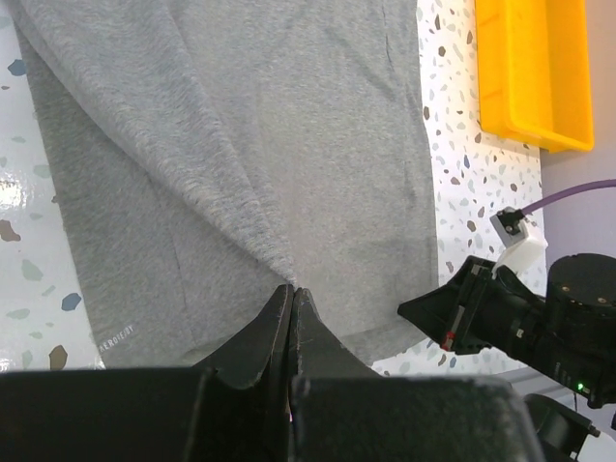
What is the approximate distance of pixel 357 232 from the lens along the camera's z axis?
459mm

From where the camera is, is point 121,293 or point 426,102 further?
point 426,102

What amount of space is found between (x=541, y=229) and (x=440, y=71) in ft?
1.113

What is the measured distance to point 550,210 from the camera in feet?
2.311

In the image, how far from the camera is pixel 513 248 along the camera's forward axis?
0.367 m

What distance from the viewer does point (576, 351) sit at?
299 millimetres

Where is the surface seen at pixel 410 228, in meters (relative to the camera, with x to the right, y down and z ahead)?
(0.137, -0.003, 0.503)

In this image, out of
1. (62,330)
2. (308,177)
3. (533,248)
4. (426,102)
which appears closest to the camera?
(62,330)

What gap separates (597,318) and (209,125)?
1.129 ft

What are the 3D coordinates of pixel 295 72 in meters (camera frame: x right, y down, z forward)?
(-0.015, -0.183, 0.437)

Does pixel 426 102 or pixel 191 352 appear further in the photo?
pixel 426 102

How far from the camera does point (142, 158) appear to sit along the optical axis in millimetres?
316

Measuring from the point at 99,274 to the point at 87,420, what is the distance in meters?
0.330

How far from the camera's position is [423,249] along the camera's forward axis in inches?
20.17

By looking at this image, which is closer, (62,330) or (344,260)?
(62,330)

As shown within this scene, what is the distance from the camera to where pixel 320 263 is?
0.429 meters

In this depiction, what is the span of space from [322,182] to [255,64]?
14.9cm

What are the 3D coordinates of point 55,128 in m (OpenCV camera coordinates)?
(-0.210, -0.086, 0.315)

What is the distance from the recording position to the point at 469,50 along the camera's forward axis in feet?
1.983

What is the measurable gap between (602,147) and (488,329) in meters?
0.508

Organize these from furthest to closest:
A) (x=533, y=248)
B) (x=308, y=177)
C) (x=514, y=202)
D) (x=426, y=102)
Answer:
(x=514, y=202) > (x=426, y=102) > (x=308, y=177) > (x=533, y=248)

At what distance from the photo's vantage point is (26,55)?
1.019 feet

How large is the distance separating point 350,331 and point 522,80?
1.856 ft
